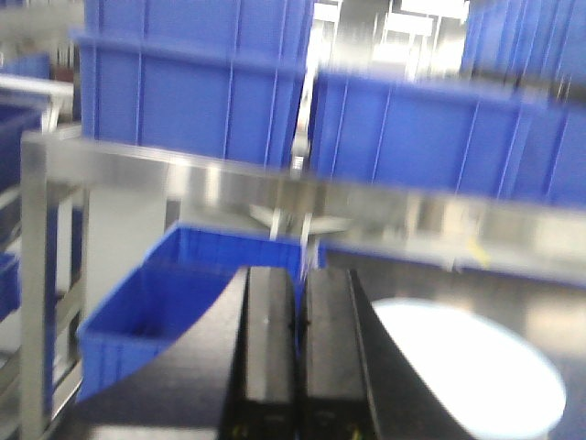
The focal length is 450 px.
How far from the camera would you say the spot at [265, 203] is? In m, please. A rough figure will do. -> Roughly 0.67 metres.
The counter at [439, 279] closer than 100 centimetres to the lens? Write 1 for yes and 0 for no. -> 1
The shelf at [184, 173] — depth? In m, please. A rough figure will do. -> Roughly 0.64 metres.
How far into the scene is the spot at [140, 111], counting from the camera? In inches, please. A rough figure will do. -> Roughly 26 inches.
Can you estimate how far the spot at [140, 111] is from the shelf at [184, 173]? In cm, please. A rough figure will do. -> Roughly 12 centimetres.
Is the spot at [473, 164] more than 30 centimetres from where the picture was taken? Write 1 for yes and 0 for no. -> 1
